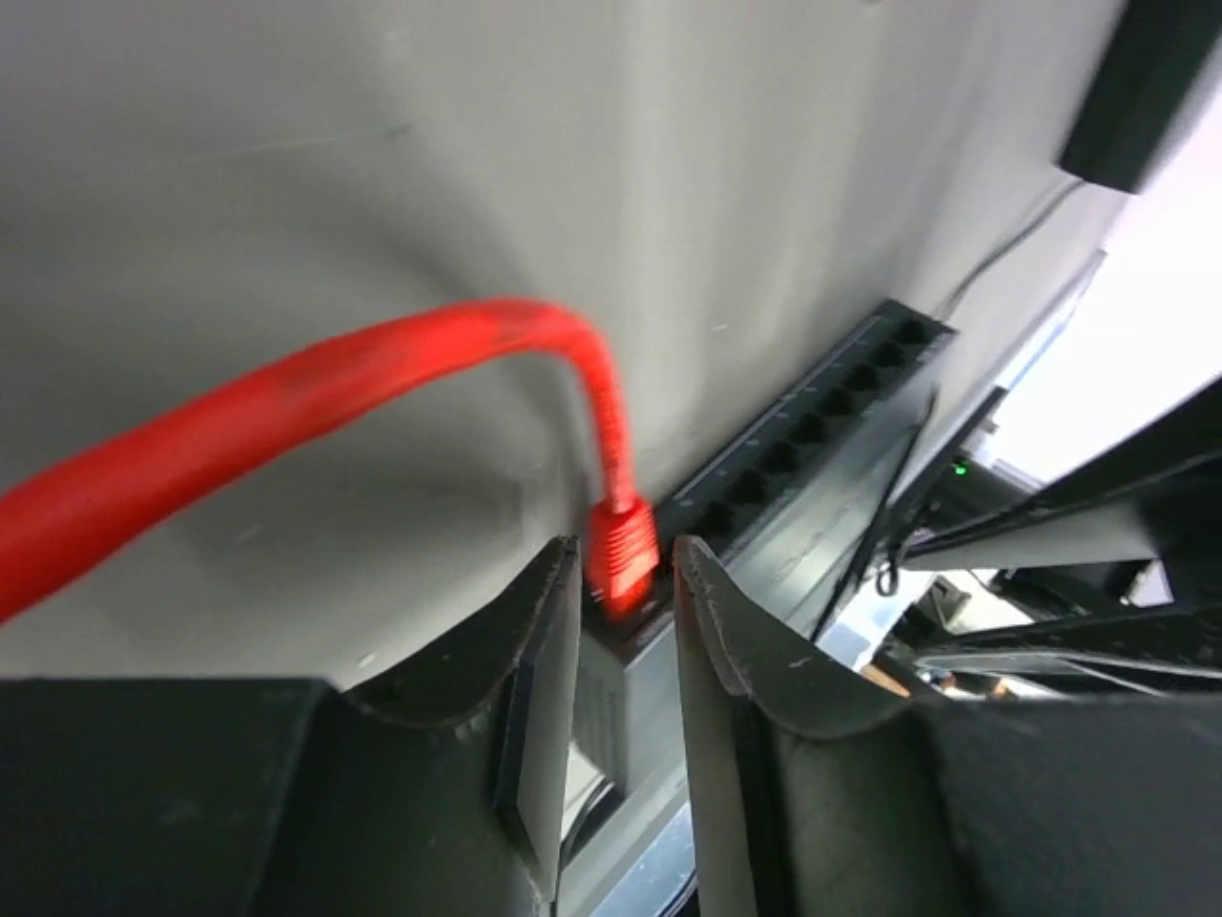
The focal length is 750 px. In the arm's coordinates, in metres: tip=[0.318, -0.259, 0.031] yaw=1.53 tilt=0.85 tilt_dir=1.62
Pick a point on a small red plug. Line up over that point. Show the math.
Small red plug: at (623, 545)
Going straight down, the gripper lands at: (590, 530)
Offset right in the picture ≈ 0.005 m
Offset up in the picture ≈ -0.005 m
Picture right, in the arm's axes = (cos(yaw), sin(yaw)) = (cos(1.53), sin(1.53)) = (0.041, 0.999)
Picture up, in the arm's axes = (-sin(yaw), cos(yaw)) = (-0.999, 0.041)
Move = offset right × picture right + offset up × picture up = 0.005 × (0.041, 0.999) + (-0.005) × (-0.999, 0.041) = (0.005, 0.005) m
New position = tip + move = (0.318, -0.259) + (0.005, 0.005) = (0.323, -0.254) m
Distance to move = √(0.005² + 0.005²) = 0.007 m
Already lined up (within 0.02 m)? 0.007 < 0.02, so yes
